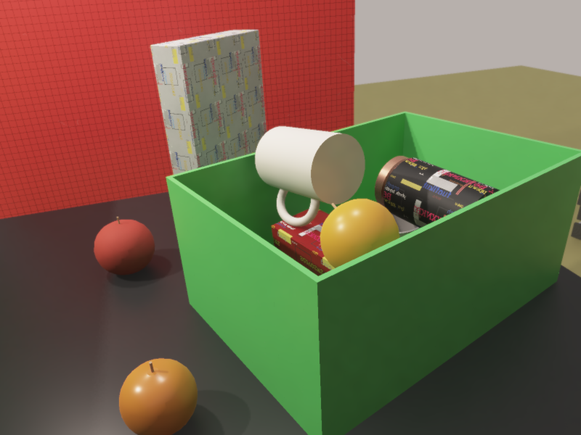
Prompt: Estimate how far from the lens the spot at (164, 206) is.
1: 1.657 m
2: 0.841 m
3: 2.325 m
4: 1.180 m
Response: 2

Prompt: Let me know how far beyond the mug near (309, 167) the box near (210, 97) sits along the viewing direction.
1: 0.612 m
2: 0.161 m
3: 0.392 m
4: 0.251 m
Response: 4

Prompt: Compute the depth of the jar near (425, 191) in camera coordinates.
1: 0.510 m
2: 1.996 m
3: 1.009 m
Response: 1

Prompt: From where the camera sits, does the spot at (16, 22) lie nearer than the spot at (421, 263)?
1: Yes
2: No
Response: 2

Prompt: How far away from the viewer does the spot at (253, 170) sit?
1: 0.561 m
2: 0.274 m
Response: 1

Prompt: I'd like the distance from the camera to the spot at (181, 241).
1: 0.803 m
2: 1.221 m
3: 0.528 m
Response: 3

